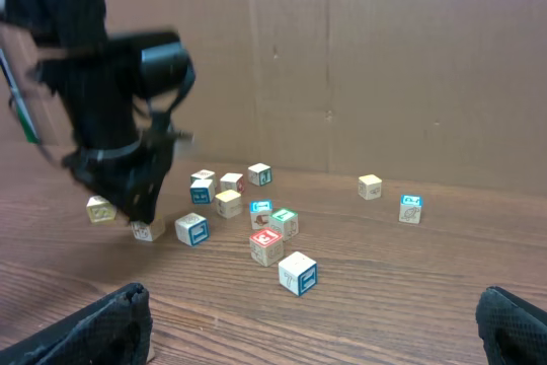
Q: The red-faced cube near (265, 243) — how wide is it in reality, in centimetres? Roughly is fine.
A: 4 cm
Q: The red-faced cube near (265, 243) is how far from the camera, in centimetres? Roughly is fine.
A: 39 cm
